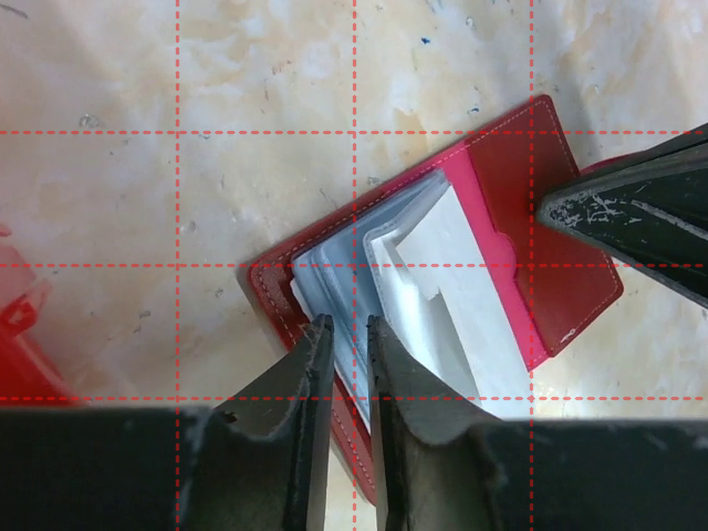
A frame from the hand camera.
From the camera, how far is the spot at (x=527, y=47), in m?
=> 0.210 m, roughly.
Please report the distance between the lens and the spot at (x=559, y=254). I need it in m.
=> The depth is 0.224 m.
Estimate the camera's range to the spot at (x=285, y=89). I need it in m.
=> Roughly 0.156 m from the viewpoint.
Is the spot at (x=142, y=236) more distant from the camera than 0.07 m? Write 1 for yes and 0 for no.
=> 1
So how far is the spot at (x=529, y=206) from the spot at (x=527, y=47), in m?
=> Around 0.070 m, point to point.
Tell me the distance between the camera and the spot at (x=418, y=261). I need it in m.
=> Somewhere near 0.148 m.
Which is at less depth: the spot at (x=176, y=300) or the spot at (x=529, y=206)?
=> The spot at (x=176, y=300), by the look of it.
